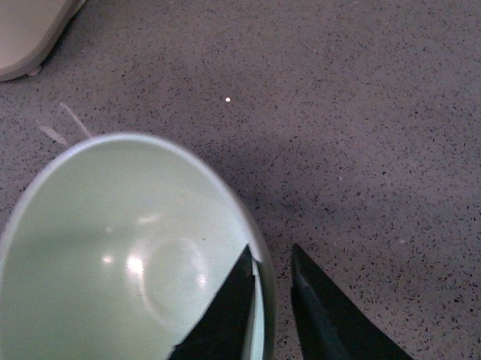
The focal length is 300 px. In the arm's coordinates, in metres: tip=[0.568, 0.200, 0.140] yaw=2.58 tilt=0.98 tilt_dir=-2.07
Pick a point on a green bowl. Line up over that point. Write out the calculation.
Green bowl: at (128, 248)
Where the gripper would land: (266, 286)
Gap right in the image: about -0.080 m
Gap up in the image: about 0.018 m
Image right, in the arm's axes = (cos(yaw), sin(yaw)) = (cos(2.58), sin(2.58)) = (-0.846, 0.533)
Image up, in the arm's axes = (-sin(yaw), cos(yaw)) = (-0.533, -0.846)
Move = gap right * image right + gap up * image up = -0.080 * (-0.846, 0.533) + 0.018 * (-0.533, -0.846) = (0.058, -0.058) m
New position = tip + move = (0.568, 0.200) + (0.058, -0.058) = (0.626, 0.142) m
Distance to move = sqrt(0.058^2 + (-0.058)^2) = 0.082 m
Lined up before moving (within 0.02 m)? 0.082 >= 0.02, so no
